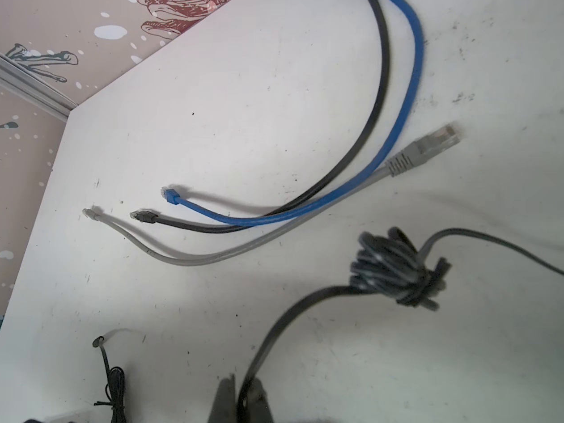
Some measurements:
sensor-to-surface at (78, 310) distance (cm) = 37.3
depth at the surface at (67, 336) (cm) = 36.6
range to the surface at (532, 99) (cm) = 20.0
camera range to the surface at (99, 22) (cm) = 50.2
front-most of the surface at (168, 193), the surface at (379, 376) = surface at (379, 376)
